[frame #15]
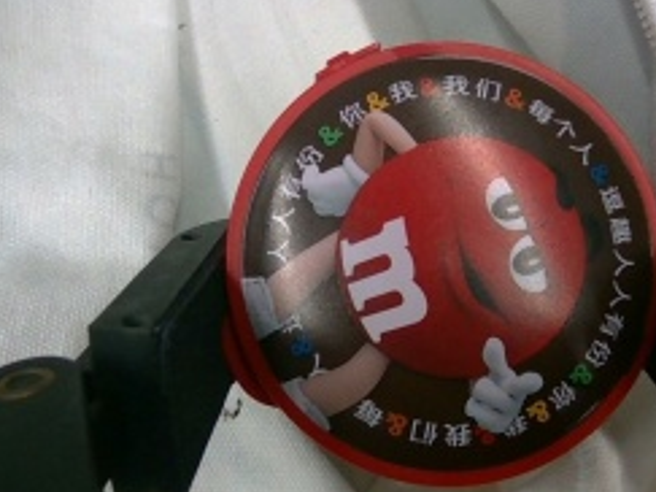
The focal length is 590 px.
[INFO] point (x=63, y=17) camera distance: 154 millimeters.
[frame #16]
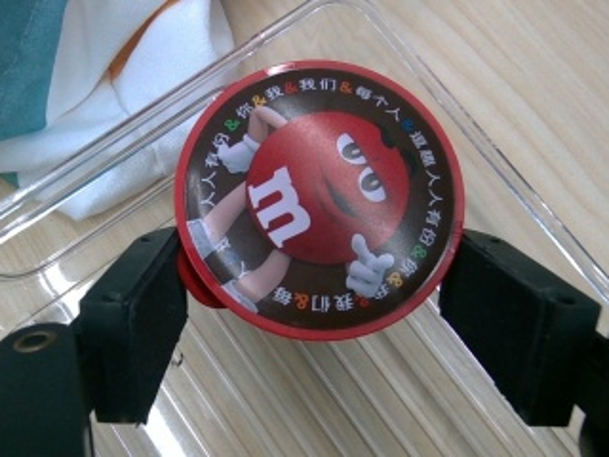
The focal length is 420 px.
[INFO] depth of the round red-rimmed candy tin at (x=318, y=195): 78 millimeters.
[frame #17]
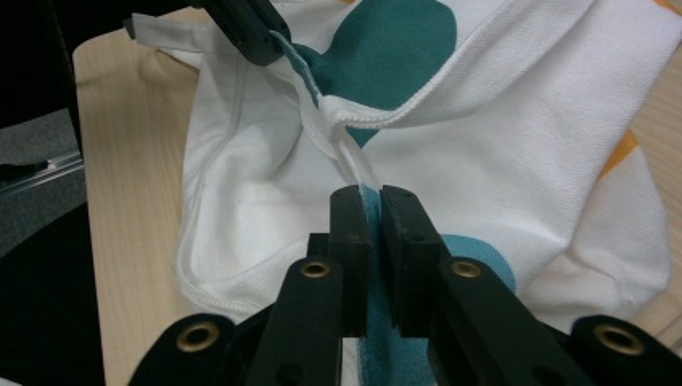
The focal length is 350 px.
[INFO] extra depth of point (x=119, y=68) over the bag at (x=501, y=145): 204 millimeters.
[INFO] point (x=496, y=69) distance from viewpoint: 111 millimeters.
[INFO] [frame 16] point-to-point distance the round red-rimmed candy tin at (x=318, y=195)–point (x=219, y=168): 20 millimeters.
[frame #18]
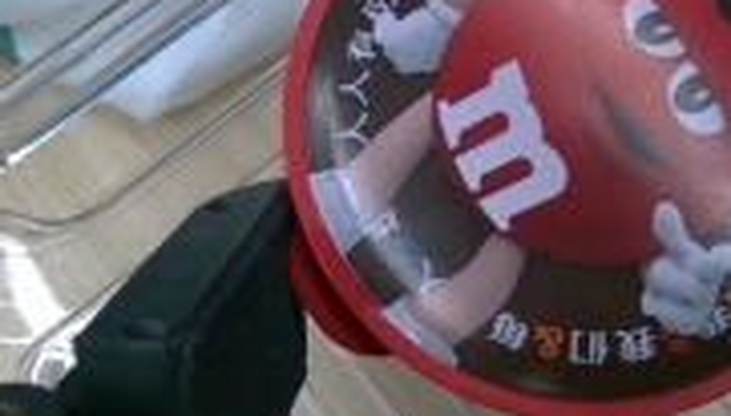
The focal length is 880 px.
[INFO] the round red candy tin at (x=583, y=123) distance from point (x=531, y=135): 5 millimeters.
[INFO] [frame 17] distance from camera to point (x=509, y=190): 120 millimeters.
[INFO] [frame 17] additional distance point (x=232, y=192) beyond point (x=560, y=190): 80 millimeters.
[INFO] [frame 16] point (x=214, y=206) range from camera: 78 millimeters.
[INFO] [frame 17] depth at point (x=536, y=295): 139 millimeters.
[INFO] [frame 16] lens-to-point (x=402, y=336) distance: 166 millimeters.
